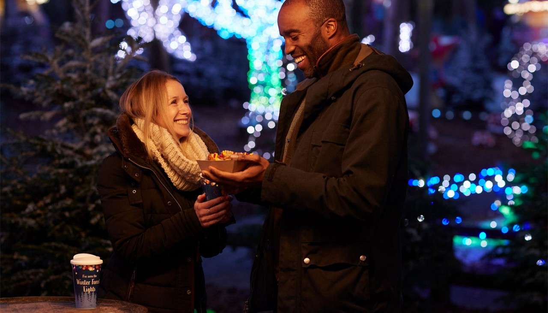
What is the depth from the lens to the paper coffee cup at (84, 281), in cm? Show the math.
Edges: (86, 253), (86, 308)
True size parallel to the image plane: about 23.6 cm
Size in pixels = 308 - 253 = 55 px
Focal length: about 690 px
Depth = focal length * true size / size in pixels = 690 * 23.6 / 55 = 296.1 cm
